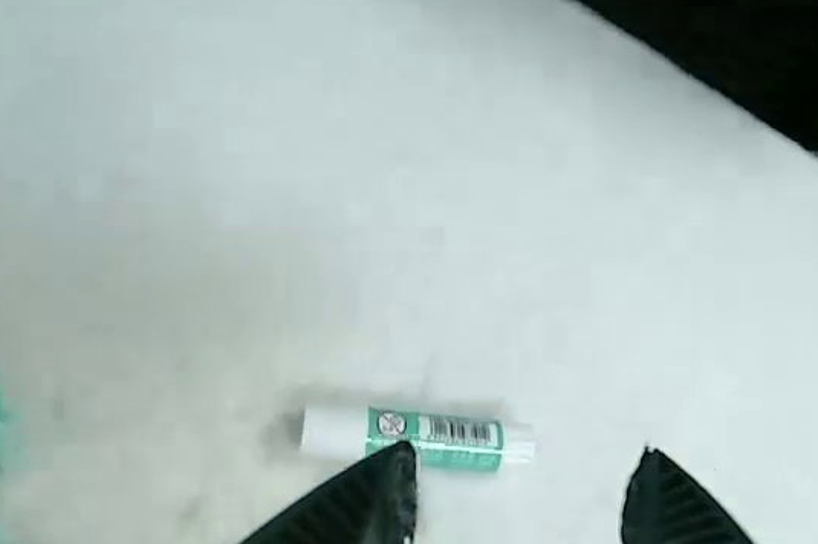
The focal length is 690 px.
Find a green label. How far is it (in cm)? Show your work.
Location: (450, 440)
Endpoints: (369, 433), (502, 447)
Size in the image = sqrt((502 - 369)**2 + (447 - 433)**2) = 134 px
Physical size ~ 5.0 cm
Depth = focal length * physical size / size in the image = 690 * 5.0 / 134 = 25.7 cm
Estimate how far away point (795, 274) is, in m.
0.33
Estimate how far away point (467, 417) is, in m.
0.26
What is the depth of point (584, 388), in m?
0.28
